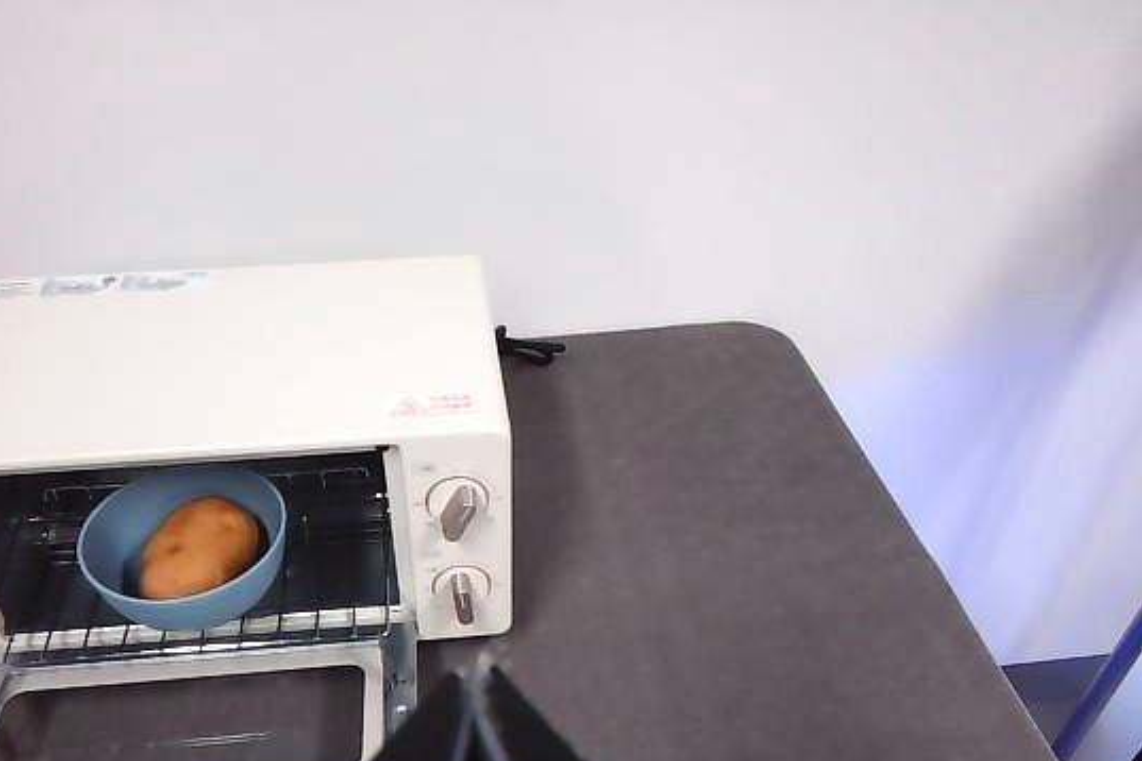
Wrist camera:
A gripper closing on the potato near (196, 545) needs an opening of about seven centimetres.
